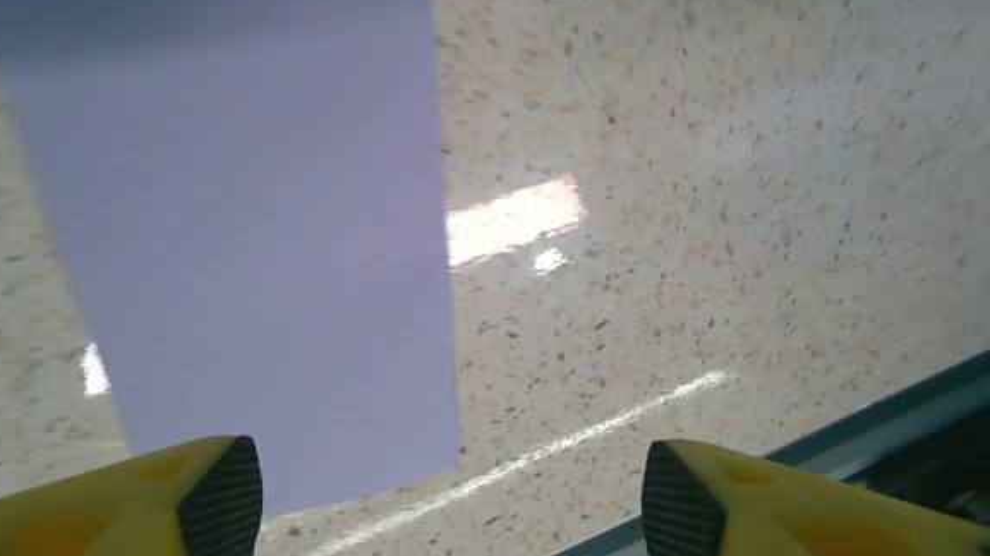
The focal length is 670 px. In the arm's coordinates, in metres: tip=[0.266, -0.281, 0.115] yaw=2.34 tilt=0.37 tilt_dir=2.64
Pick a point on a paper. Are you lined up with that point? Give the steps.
Paper: pixel (235, 124)
Going straight down, the gripper lands at: (319, 222)
Error right in the picture ≈ -0.020 m
Error up in the picture ≈ 0.029 m
Picture right, in the arm's axes = (cos(yaw), sin(yaw)) = (cos(2.34), sin(2.34)) = (-0.696, 0.718)
Picture up, in the arm's axes = (-sin(yaw), cos(yaw)) = (-0.718, -0.696)
Move = error right × picture right + error up × picture up = -0.020 × (-0.696, 0.718) + 0.029 × (-0.718, -0.696) = (-0.007, -0.035) m
Target = tip + move = (0.266, -0.281) + (-0.007, -0.035) = (0.259, -0.316) m
Length of the move = √((-0.007)² + (-0.035)²) = 0.036 m
Lined up (within 0.02 m)? 0.036 ≥ 0.02, so no
